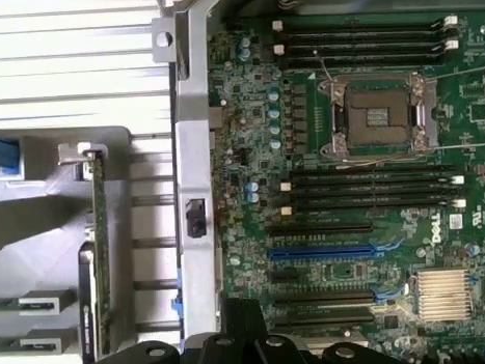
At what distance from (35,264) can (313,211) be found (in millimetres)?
254

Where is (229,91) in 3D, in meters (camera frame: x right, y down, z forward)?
(-0.012, -0.079, 0.359)

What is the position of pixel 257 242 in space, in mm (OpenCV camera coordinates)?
(12, 53, 363)

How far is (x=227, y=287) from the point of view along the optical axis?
1.184ft

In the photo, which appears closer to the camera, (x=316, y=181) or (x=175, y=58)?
(x=175, y=58)

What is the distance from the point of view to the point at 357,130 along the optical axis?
367 millimetres

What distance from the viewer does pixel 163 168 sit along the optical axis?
37.6cm

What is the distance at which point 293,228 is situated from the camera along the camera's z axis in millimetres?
358

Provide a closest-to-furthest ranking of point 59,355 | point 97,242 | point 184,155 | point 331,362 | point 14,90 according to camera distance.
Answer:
point 331,362
point 184,155
point 97,242
point 59,355
point 14,90

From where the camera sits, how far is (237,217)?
1.184 feet

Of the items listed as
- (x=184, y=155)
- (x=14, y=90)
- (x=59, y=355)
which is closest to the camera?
(x=184, y=155)

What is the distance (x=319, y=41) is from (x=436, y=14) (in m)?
0.106

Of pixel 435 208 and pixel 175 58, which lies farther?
pixel 435 208

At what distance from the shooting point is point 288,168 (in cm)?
36.4

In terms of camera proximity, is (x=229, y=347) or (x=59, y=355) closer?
(x=229, y=347)

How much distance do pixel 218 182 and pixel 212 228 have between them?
149 mm

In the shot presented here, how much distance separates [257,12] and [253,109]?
8.1cm

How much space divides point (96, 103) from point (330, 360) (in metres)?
0.334

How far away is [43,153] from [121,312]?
0.160 metres

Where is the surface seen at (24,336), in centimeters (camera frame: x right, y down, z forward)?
(-19.2, 13.7, 34.3)

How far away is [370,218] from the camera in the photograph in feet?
1.217

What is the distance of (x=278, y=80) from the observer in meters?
0.362

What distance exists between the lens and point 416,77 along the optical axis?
36.9 cm
